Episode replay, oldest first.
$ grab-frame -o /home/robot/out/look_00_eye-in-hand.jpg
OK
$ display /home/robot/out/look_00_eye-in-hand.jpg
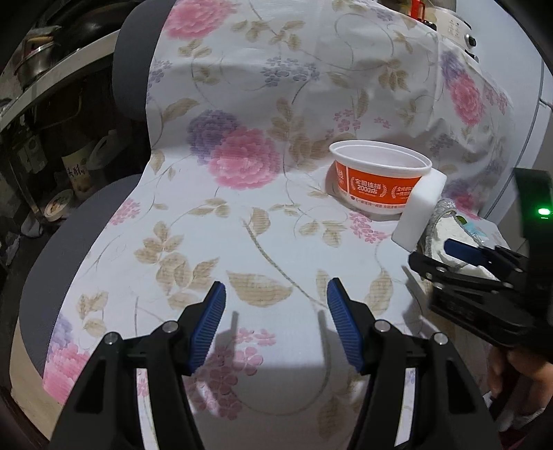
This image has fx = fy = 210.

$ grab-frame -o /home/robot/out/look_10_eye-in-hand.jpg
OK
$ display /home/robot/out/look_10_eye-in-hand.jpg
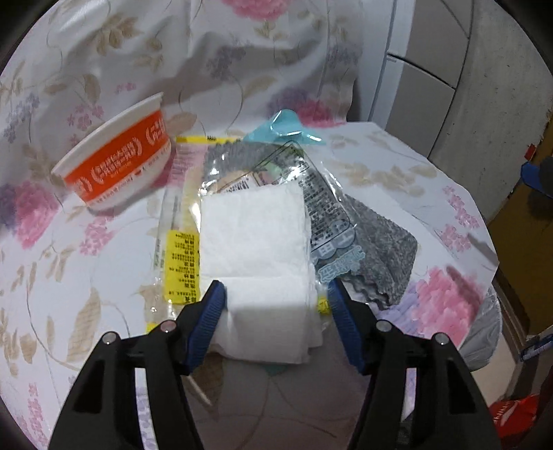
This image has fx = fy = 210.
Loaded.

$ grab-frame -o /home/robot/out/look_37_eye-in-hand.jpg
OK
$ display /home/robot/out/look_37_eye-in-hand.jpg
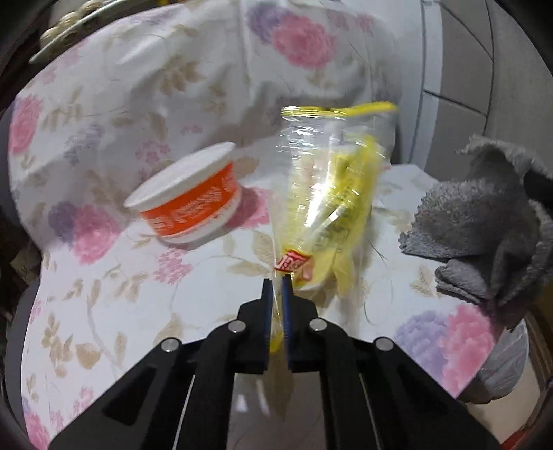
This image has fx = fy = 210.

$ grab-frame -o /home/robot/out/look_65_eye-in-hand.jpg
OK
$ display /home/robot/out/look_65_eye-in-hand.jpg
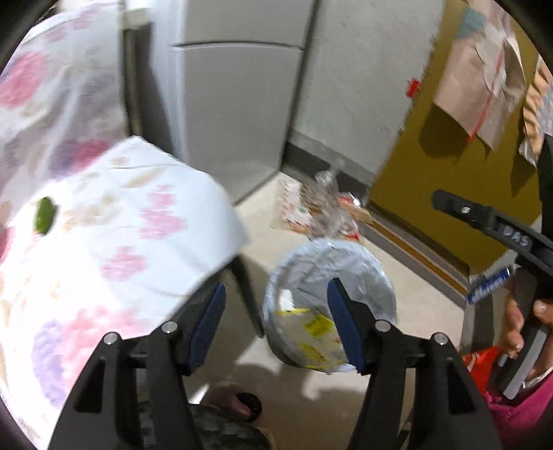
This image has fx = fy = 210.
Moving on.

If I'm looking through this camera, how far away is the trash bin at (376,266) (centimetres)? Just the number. 43.7
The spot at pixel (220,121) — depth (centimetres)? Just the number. 51.1
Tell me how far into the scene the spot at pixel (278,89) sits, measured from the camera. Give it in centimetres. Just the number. 61.7
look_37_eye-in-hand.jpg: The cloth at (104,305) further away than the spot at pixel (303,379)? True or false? True.
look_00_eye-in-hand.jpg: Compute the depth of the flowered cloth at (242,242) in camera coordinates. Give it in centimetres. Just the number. 21.3
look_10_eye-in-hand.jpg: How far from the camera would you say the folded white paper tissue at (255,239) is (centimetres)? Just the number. 11.9
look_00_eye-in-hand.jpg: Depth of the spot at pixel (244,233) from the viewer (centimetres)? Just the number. 22.3
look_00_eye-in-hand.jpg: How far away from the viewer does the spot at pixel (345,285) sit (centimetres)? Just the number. 18.0
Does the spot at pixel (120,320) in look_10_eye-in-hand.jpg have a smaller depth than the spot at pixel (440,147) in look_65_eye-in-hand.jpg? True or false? True.
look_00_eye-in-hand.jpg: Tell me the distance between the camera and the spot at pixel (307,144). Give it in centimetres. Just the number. 30.0
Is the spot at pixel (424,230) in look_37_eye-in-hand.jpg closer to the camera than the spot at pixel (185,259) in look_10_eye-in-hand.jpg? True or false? False.
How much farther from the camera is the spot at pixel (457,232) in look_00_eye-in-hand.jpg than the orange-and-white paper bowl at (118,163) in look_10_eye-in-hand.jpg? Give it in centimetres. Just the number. 10.2
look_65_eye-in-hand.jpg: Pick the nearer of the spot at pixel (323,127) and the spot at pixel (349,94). spot at pixel (349,94)
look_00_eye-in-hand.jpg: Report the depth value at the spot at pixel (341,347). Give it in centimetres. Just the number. 13.9
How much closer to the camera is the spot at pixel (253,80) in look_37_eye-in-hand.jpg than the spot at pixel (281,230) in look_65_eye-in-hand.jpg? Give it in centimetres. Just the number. 57.3
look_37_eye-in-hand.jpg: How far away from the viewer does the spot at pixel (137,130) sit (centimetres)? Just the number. 21.9
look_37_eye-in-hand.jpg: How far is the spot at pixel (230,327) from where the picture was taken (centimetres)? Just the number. 7.6
